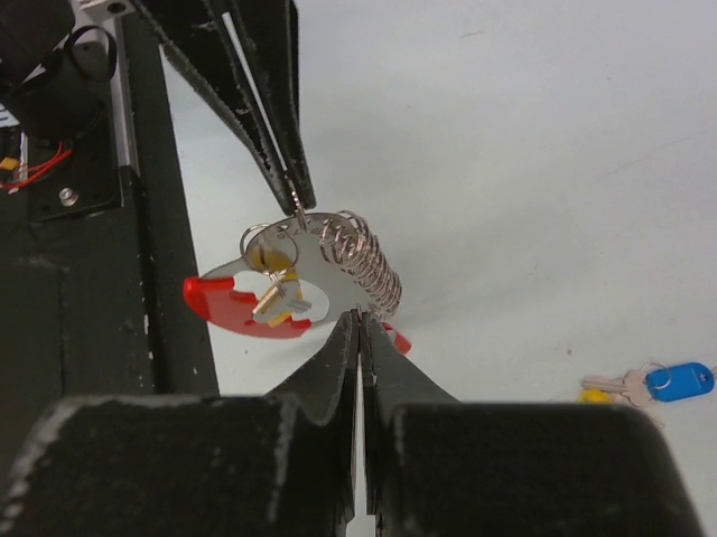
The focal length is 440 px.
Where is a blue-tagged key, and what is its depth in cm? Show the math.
Pixel: (676, 383)
Opposite edges: (677, 366), (684, 399)
Apparent span = √((684 - 677)² + (399 - 366)²) = 34 px
Physical span ≈ 2.2 cm
Depth = focal length · physical span / apparent span = 440 · 2.2 / 34 = 28.5 cm
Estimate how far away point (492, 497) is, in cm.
3.0
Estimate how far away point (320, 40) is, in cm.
44.5
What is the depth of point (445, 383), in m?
0.305
